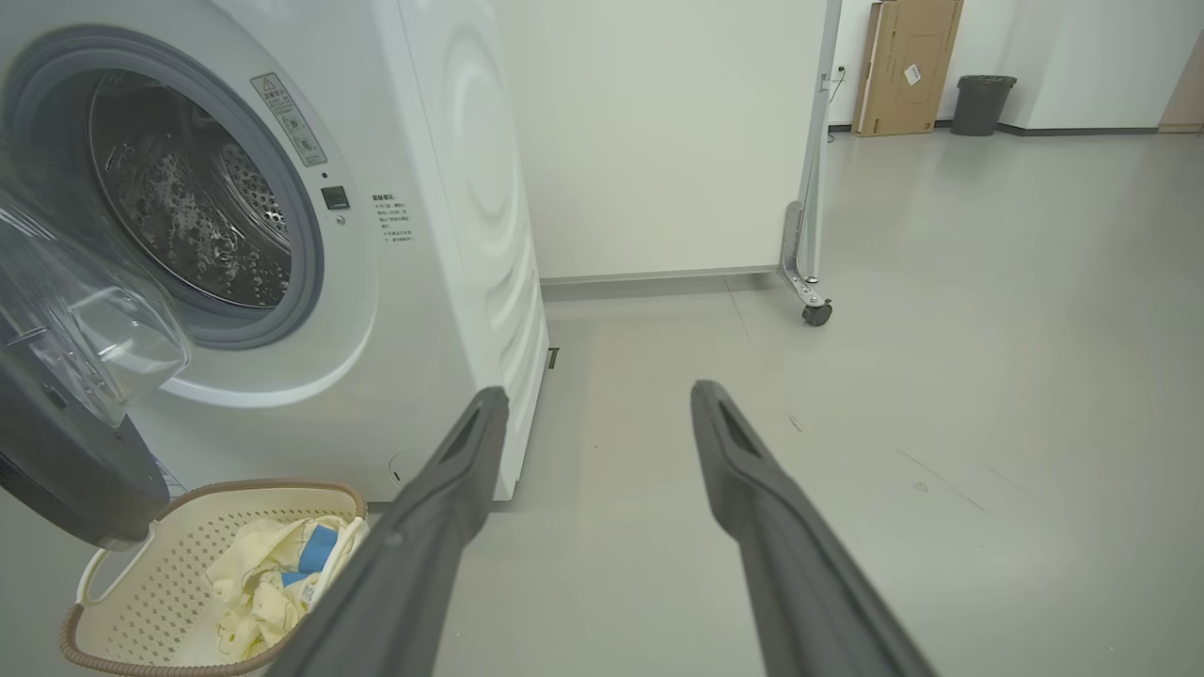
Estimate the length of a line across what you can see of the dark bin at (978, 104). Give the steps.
Physical size ≈ 23.7 cm
Edges: (957, 101), (1002, 108)
Size in pixels = √((1002 - 957)² + (108 - 101)²) = 46 px
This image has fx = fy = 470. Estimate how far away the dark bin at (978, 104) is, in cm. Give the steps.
Depth = focal length × physical size / size in pixels = 470 × 23.7 / 46 = 242.2 cm
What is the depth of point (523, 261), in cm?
81.1
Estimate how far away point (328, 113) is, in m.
0.395
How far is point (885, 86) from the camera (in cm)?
255.9
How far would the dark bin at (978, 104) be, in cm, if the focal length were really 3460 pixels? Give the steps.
Depth = focal length × physical size / size in pixels = 3460 × 23.7 / 46 = 1782.7 cm
